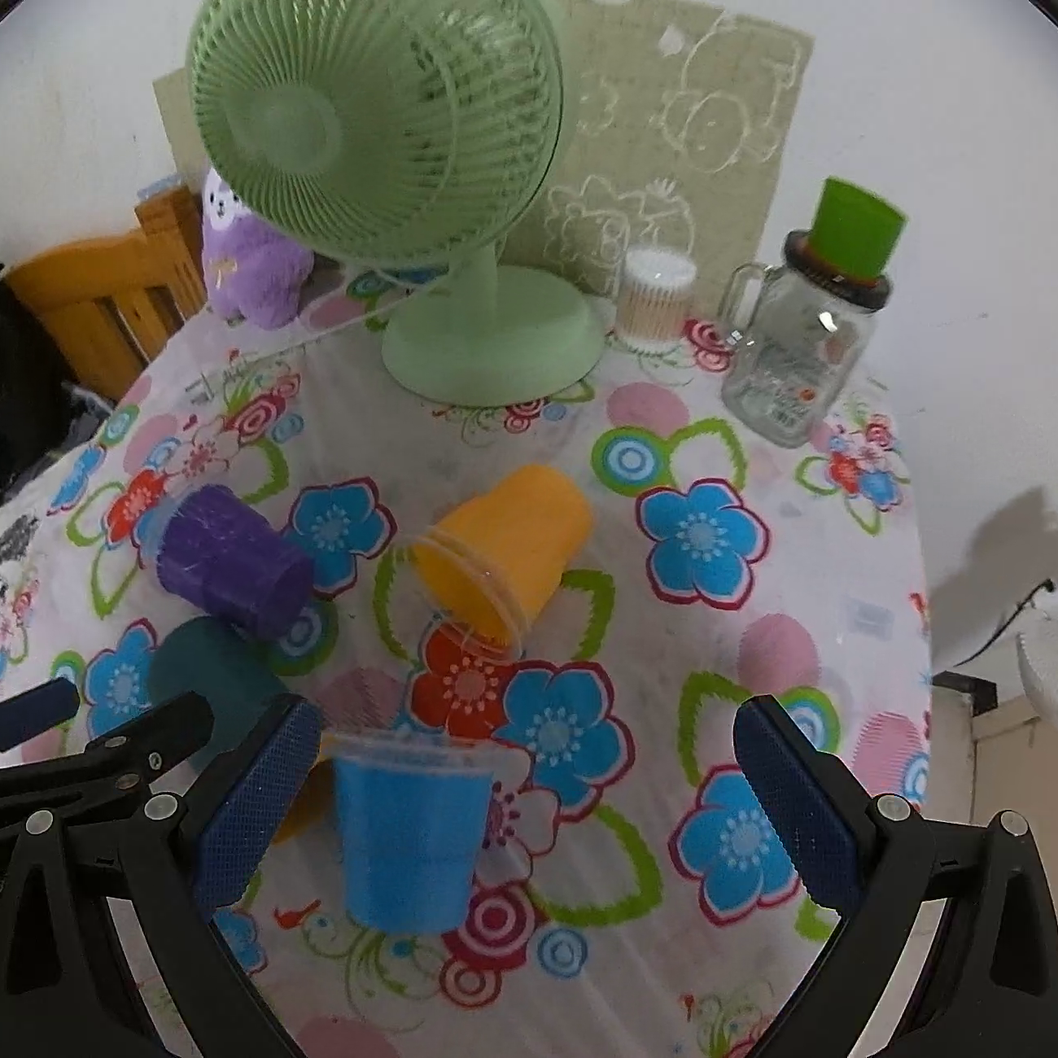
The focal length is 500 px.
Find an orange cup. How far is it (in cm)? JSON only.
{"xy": [506, 546], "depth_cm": 21.3}
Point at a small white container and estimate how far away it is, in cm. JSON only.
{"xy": [653, 298], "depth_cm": 32.4}
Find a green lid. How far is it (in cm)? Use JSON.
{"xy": [857, 231], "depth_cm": 18.6}
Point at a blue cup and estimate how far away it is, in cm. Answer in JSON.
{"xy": [408, 831], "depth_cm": 16.2}
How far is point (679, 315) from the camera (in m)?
0.339
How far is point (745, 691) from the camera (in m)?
0.246
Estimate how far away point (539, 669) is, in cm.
25.3
